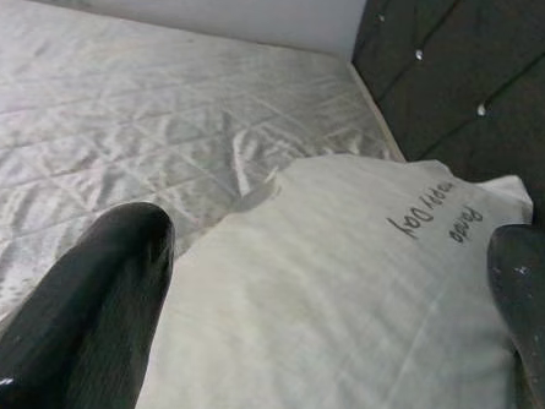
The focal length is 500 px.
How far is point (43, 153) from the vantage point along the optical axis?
28.90 inches

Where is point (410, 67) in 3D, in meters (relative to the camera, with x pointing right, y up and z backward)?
(0.271, 0.266, -0.954)

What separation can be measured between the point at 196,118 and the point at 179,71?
0.669ft

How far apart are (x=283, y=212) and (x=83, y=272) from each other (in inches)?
15.28

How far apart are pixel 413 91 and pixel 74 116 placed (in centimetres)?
60.3

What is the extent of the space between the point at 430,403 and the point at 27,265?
445mm

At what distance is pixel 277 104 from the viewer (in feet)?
3.369

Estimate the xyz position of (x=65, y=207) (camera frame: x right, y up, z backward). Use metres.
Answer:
(-0.260, -0.004, -0.646)

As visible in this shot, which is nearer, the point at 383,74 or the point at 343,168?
the point at 343,168

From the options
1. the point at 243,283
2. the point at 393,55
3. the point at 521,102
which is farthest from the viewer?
the point at 393,55

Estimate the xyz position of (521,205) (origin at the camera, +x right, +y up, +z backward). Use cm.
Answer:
(29.3, -0.1, -56.7)

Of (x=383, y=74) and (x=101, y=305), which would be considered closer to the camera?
(x=101, y=305)

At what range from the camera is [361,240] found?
41.7 centimetres

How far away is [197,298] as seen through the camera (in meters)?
0.367

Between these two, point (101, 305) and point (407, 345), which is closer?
point (101, 305)

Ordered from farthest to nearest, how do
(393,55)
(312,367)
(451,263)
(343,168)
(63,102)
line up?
(393,55), (63,102), (343,168), (451,263), (312,367)

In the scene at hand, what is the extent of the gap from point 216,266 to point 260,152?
1.583 ft

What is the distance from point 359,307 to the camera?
1.166 feet

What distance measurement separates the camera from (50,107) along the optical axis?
0.847 m

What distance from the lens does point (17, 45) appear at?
1.012m

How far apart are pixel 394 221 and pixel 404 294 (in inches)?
3.64

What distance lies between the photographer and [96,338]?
0.068 meters

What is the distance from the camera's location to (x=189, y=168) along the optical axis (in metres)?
0.777
